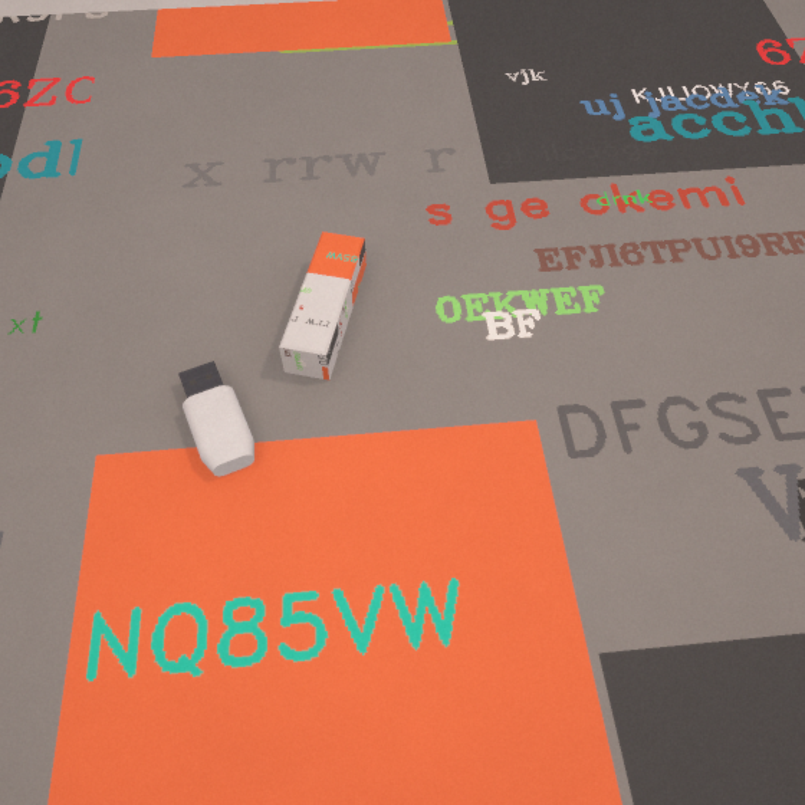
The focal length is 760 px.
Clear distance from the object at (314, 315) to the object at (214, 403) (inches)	0.7 inches
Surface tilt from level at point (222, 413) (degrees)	1 deg
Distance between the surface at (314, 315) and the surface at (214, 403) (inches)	1.7 inches
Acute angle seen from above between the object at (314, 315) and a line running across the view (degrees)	78 deg
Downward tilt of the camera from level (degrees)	57 deg
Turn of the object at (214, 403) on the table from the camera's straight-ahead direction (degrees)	25 deg
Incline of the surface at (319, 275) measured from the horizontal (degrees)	0 deg
